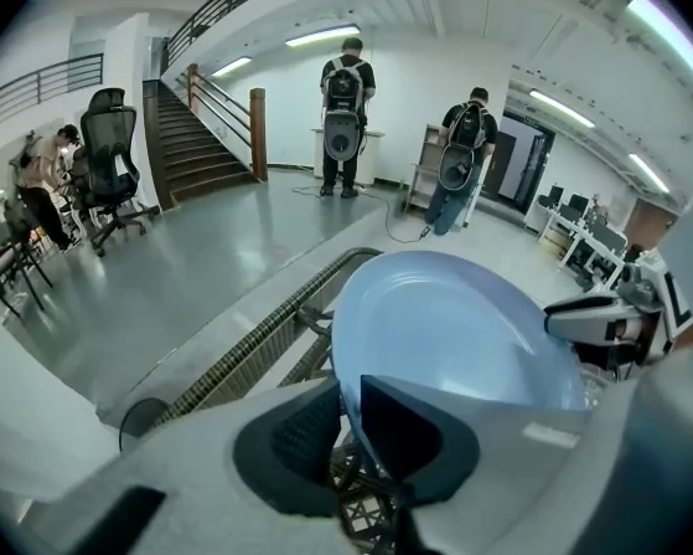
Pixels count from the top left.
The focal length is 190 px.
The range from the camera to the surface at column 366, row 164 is 8.1 feet.
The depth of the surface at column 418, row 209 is 9.1 feet.
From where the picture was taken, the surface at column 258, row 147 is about 6.9 feet away.
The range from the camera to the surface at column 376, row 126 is 8.0 feet.
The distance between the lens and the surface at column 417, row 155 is 8.0 feet.
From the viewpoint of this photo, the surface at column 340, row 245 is 4.1 feet away.
